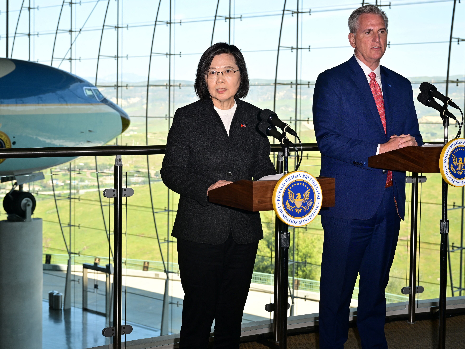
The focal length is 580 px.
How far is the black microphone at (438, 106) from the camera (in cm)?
198.7
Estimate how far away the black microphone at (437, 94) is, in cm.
197.9
